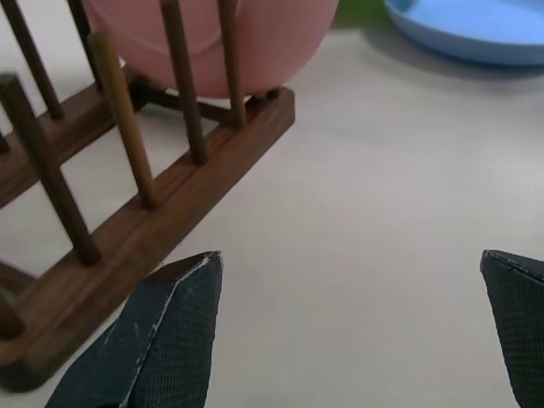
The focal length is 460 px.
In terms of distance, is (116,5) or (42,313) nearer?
(42,313)

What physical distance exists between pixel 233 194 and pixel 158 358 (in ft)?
0.592

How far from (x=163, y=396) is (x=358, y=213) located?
17.4 cm

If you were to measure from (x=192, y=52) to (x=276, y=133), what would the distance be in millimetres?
64

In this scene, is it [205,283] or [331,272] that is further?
[331,272]

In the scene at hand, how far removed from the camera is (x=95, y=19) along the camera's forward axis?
272 millimetres

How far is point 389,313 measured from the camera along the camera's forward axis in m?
0.182

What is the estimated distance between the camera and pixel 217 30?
0.771 ft

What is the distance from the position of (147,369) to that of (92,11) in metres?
0.258

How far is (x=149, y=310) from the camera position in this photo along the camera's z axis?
0.237 feet

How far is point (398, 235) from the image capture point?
0.215 metres

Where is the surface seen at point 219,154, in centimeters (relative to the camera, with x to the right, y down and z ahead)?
(-2.7, -2.5, 24.1)

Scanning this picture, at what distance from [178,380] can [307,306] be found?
120 mm

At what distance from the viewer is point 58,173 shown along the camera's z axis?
0.162 m

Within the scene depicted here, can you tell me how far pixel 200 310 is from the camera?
0.293ft

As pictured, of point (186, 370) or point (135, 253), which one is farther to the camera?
point (135, 253)

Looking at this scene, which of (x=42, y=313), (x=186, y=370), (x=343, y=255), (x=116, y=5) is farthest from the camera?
(x=116, y=5)

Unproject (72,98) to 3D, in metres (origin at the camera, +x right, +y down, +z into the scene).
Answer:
(-0.119, -0.063, 0.288)

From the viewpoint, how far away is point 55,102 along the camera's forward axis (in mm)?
268

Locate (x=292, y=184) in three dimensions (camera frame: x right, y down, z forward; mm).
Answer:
(11, -10, 249)

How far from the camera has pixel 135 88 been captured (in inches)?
12.03

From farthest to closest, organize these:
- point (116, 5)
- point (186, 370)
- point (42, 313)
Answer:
point (116, 5), point (42, 313), point (186, 370)

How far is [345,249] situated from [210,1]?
13.5 cm
